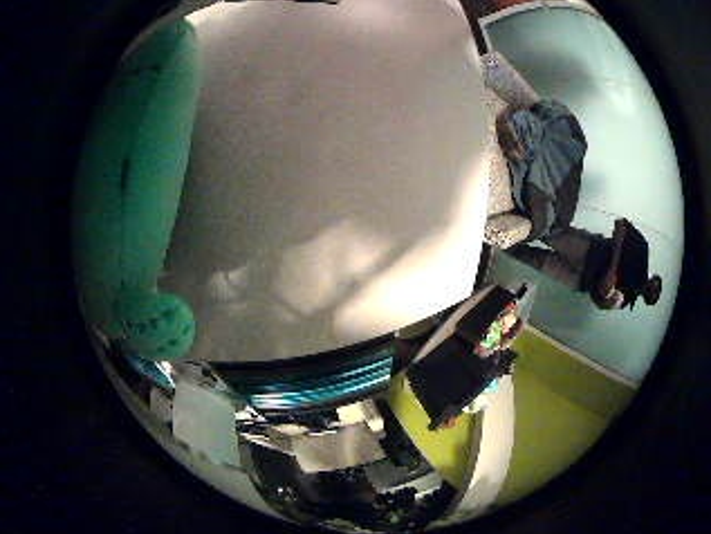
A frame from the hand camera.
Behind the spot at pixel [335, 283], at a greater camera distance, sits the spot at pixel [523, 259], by 1.020 metres.
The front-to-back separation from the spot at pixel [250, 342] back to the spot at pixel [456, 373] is 0.490 metres.
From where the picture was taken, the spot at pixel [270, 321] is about 0.106 metres away.
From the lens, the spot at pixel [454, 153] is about 0.093 metres away.
